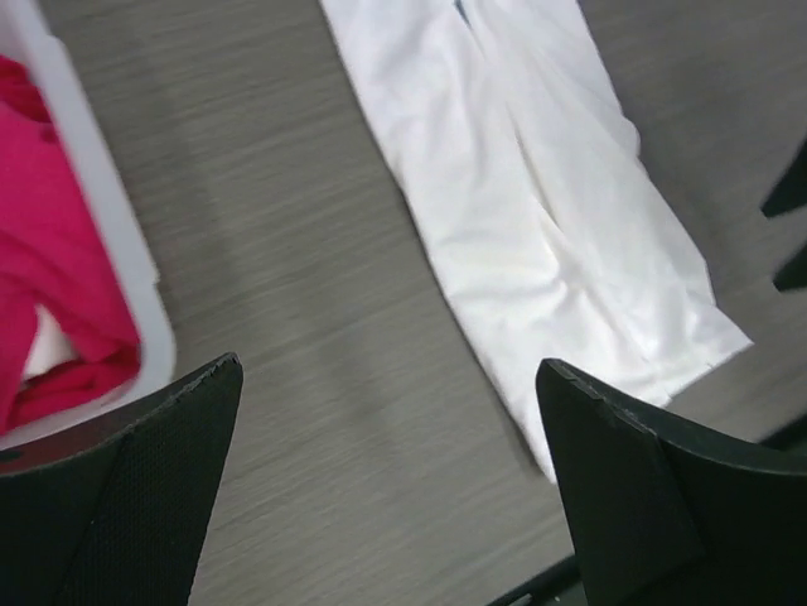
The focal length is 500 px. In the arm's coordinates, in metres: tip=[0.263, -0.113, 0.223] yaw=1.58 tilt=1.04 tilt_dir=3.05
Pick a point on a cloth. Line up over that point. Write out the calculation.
Cloth: at (561, 258)
Spot straight below the gripper: (348, 375)
Error right in the picture ≈ 0.164 m
Error up in the picture ≈ 0.090 m
Picture right, in the arm's axes = (cos(yaw), sin(yaw)) = (cos(1.58), sin(1.58)) = (-0.009, 1.000)
Picture up, in the arm's axes = (-sin(yaw), cos(yaw)) = (-1.000, -0.009)
Move = error right × picture right + error up × picture up = 0.164 × (-0.009, 1.000) + 0.090 × (-1.000, -0.009) = (-0.091, 0.163) m
Target = tip + move = (0.263, -0.113) + (-0.091, 0.163) = (0.172, 0.050) m
Length of the move = √((-0.091)² + 0.163²) = 0.187 m
Lined up before the move (within 0.02 m)? 0.187 ≥ 0.02, so no
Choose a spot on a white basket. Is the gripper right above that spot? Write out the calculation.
White basket: at (29, 43)
Spot straight below the gripper: (348, 375)
Error right in the picture ≈ -0.169 m
Error up in the picture ≈ 0.165 m
Picture right, in the arm's axes = (cos(yaw), sin(yaw)) = (cos(1.58), sin(1.58)) = (-0.009, 1.000)
Picture up, in the arm's axes = (-sin(yaw), cos(yaw)) = (-1.000, -0.009)
Move = error right × picture right + error up × picture up = -0.169 × (-0.009, 1.000) + 0.165 × (-1.000, -0.009) = (-0.163, -0.170) m
Target = tip + move = (0.263, -0.113) + (-0.163, -0.170) = (0.100, -0.283) m
Length of the move = √((-0.163)² + (-0.170)²) = 0.236 m
Lined up (within 0.02 m)? 0.236 ≥ 0.02, so no
